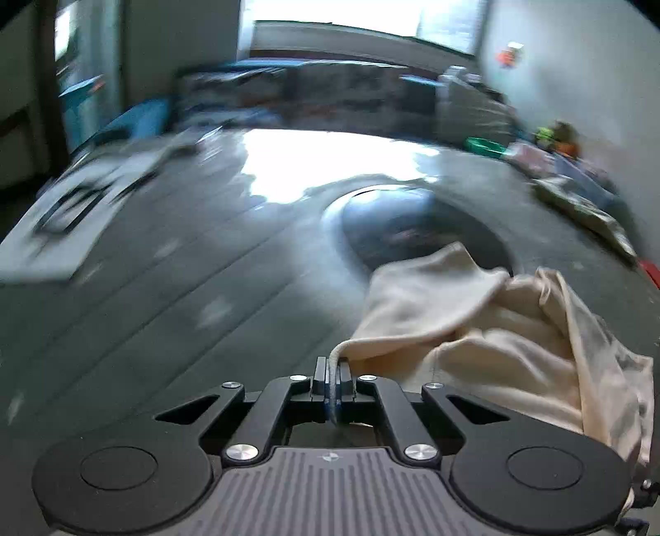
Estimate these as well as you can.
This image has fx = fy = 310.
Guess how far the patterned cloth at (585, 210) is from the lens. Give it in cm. around 47 cm
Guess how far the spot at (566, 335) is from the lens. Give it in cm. around 21 cm
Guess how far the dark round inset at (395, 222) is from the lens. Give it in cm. around 35 cm
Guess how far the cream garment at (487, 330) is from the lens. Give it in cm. around 21 cm
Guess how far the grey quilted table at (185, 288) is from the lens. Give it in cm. around 24 cm
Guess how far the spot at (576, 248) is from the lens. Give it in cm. around 40 cm
